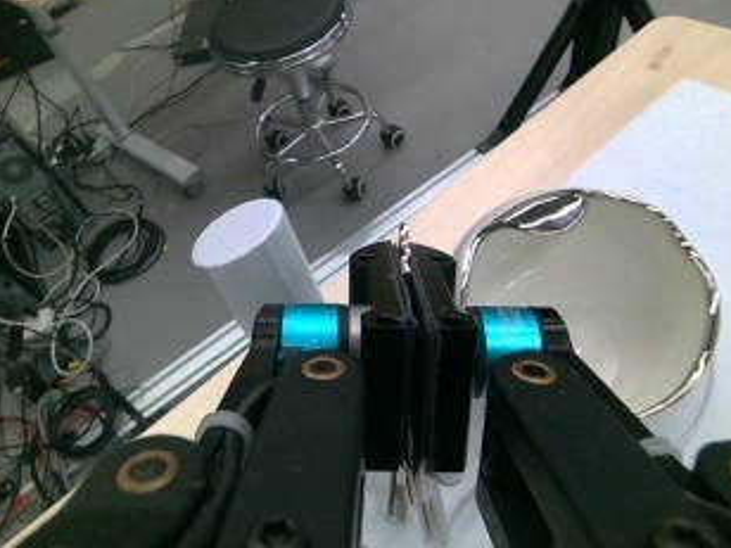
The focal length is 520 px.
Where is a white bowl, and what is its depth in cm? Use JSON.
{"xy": [580, 252], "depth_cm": 30.1}
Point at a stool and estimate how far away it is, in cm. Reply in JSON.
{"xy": [276, 32], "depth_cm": 104.8}
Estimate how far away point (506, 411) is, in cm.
6.6
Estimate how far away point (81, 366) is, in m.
1.201
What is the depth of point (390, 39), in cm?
177.8
